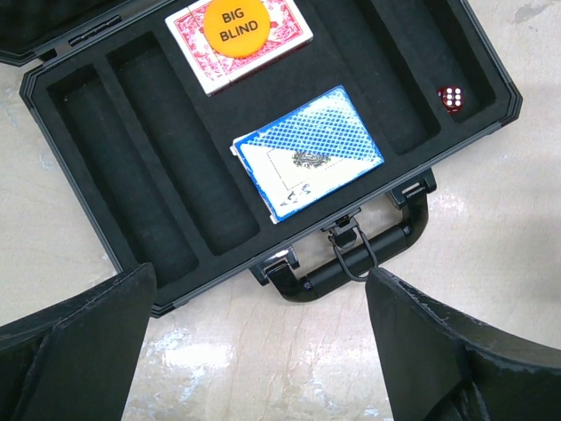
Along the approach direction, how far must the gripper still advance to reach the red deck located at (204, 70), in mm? 183 mm.
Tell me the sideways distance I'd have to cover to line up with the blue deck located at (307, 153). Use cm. Right by 2.8 cm.
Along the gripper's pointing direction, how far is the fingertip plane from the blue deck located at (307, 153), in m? 0.135 m.
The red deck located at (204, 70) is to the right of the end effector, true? No.
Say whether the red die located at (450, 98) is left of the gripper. No.
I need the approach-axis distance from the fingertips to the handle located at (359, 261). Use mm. 99 mm.
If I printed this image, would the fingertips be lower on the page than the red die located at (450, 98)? Yes.
